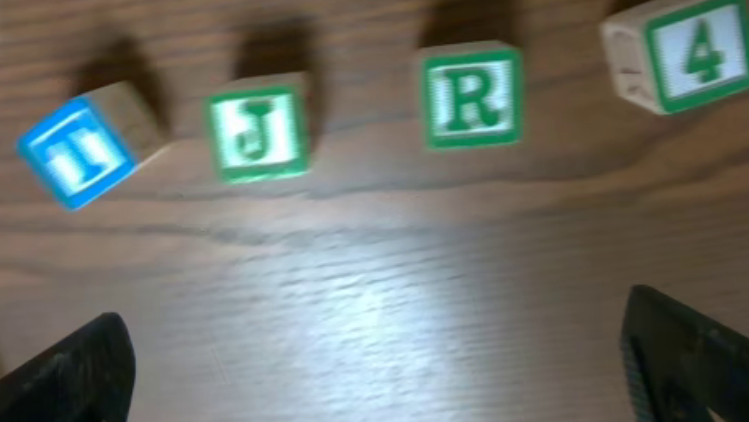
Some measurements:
Shove the green-faced block at (473, 71) away from the cube at (95, 139): does it go left or right in this picture?
A. left
B. right
B.
For the longest reach from an image edge to the cube at (95, 139), should the arm enter from the right or left edge?
A. left
B. right
B.
